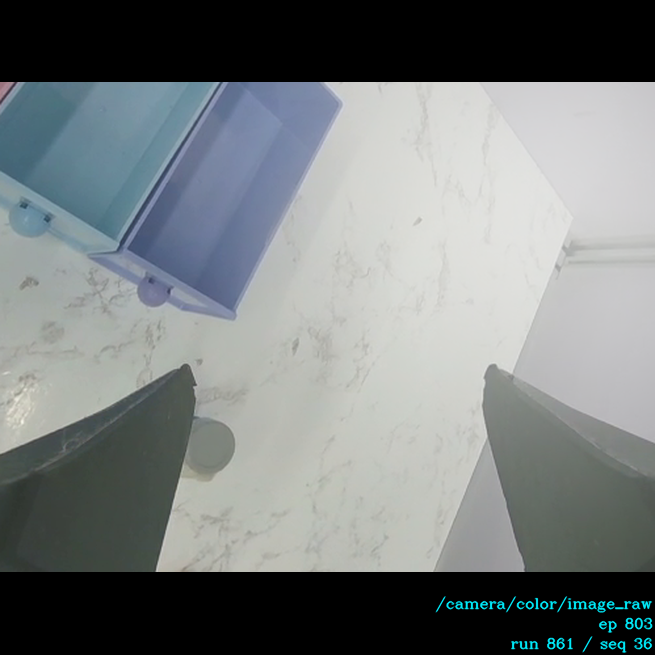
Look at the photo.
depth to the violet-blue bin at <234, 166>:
373 mm
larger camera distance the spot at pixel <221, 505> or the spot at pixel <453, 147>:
the spot at pixel <453, 147>
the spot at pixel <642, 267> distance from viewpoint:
617 mm
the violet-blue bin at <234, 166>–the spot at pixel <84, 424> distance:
303 mm
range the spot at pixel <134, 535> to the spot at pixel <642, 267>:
675 mm
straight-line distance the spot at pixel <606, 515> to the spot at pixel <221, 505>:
351 mm
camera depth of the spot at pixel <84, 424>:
104 mm
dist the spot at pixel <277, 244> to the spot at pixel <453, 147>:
229 mm
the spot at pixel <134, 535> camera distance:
110 mm
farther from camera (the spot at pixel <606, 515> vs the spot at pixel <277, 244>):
the spot at pixel <277, 244>
